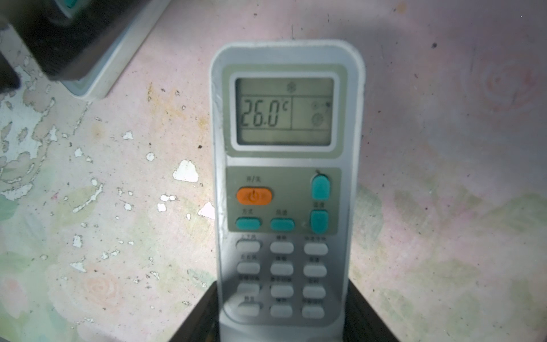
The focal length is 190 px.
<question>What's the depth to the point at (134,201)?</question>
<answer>The depth is 16.7 centimetres.</answer>
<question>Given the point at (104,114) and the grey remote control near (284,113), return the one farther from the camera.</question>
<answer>Farther: the point at (104,114)</answer>
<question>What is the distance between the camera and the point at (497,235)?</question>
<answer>It's about 15.0 centimetres away.</answer>
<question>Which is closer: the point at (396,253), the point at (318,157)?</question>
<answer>It's the point at (318,157).</answer>
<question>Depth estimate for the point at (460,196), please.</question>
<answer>Estimated at 14.6 centimetres.</answer>
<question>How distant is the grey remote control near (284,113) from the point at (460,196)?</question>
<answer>roughly 16.1 centimetres</answer>
